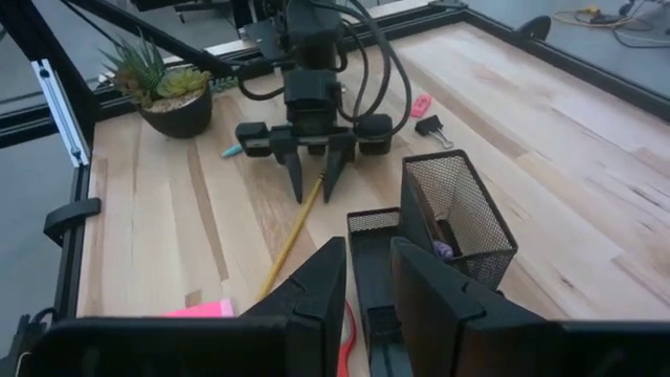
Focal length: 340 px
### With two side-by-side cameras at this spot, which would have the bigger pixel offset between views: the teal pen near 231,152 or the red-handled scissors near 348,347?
the red-handled scissors

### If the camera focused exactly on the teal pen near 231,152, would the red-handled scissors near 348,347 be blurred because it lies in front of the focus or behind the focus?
in front of the focus

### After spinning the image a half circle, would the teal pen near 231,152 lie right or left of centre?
right

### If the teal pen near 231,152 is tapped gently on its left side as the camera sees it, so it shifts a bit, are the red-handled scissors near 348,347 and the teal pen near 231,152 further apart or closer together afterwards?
closer together

